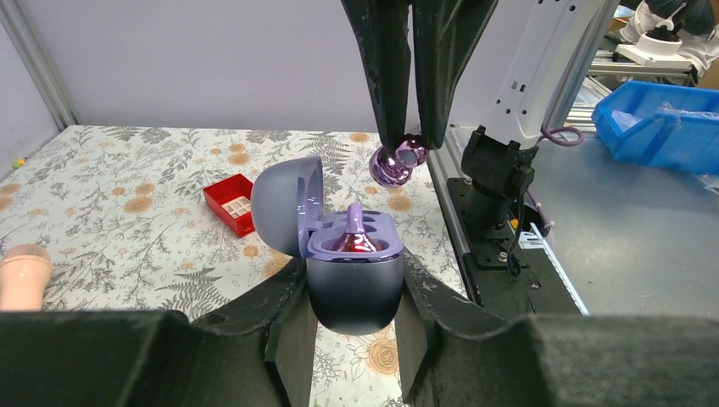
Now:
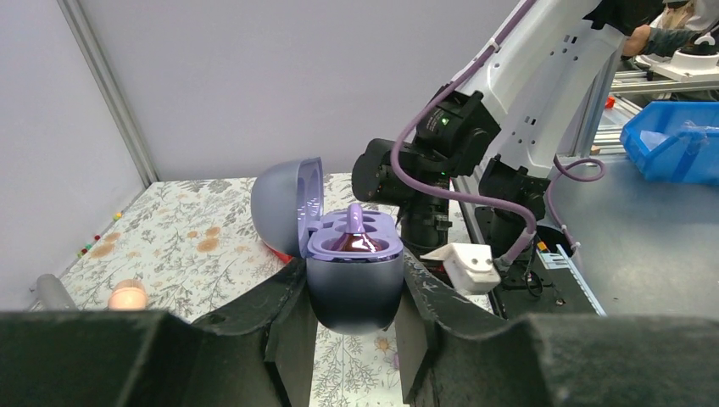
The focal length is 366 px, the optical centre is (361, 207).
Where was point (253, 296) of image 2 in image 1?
on the gripper
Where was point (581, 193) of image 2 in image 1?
[552, 169]
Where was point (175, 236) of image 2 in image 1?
[96, 192]
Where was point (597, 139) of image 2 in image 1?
[570, 114]
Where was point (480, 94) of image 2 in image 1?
moved
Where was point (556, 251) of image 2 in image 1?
[530, 230]
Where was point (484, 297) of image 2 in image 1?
[457, 277]
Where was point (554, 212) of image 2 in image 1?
[528, 188]
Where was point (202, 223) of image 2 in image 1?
[131, 178]
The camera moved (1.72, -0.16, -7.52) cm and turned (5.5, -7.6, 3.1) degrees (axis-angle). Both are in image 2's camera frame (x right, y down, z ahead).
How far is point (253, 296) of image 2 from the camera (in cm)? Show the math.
Match in image 1: it moves with the camera, so can't triangulate
Depth by eye ≈ 9.0 cm
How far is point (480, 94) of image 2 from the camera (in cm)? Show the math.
Match in image 1: it moved, so can't triangulate
Depth by eye ≈ 37.9 cm
